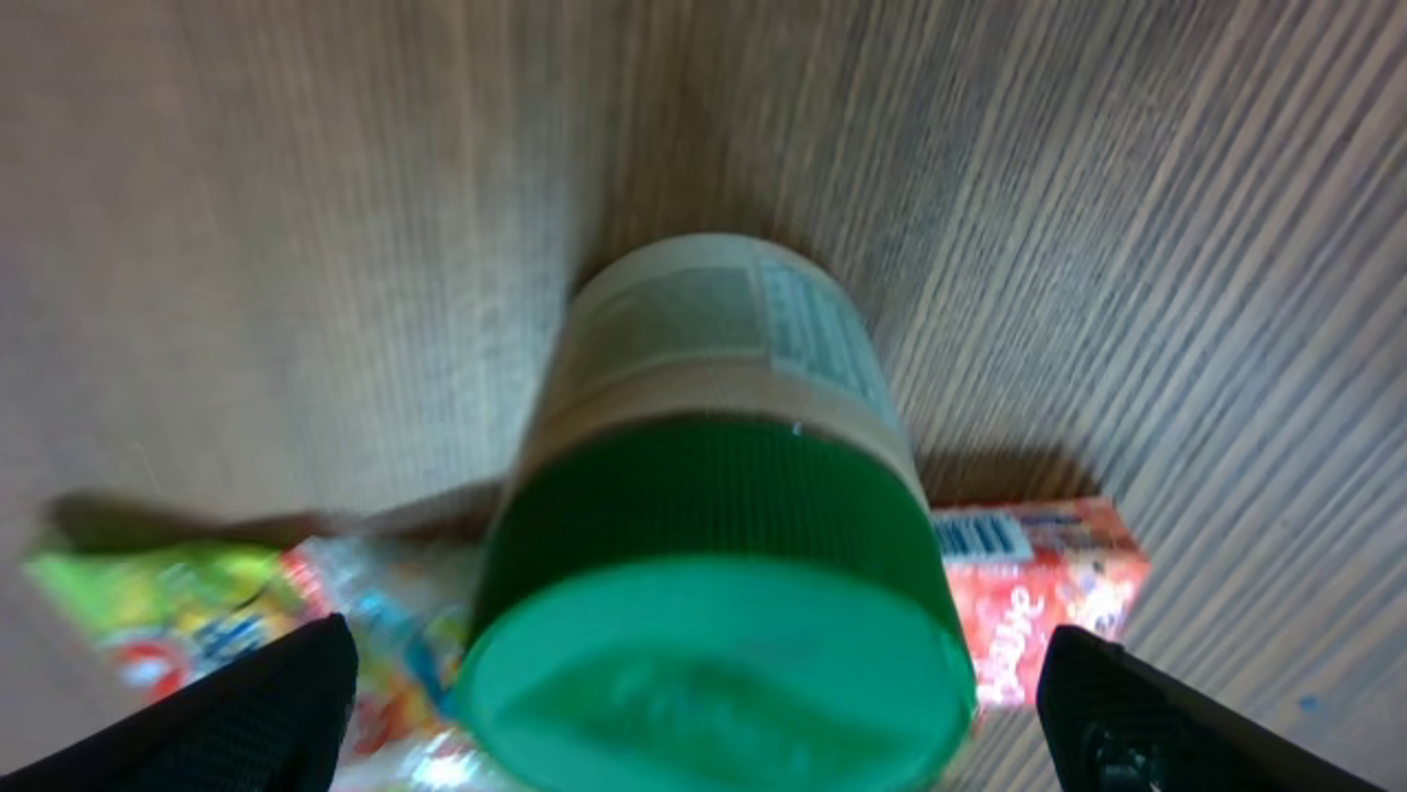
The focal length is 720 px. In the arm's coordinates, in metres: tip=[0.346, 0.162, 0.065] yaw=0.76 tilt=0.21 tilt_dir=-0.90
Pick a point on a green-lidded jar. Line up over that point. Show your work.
Green-lidded jar: at (715, 634)
Going straight down, the gripper lands at: (695, 655)
Error right in the picture ≈ 0.003 m
Error up in the picture ≈ 0.016 m
Picture right, in the arm's axes = (cos(yaw), sin(yaw)) = (cos(0.76), sin(0.76)) = (0.725, 0.689)
Picture up, in the arm's axes = (-sin(yaw), cos(yaw)) = (-0.689, 0.725)
Move = error right × picture right + error up × picture up = 0.003 × (0.725, 0.689) + 0.016 × (-0.689, 0.725) = (-0.009, 0.014) m
New position = tip + move = (0.346, 0.162) + (-0.009, 0.014) = (0.337, 0.176) m
Length of the move = √((-0.009)² + 0.014²) = 0.017 m
Lined up before the move (within 0.02 m)? 0.017 < 0.02, so yes
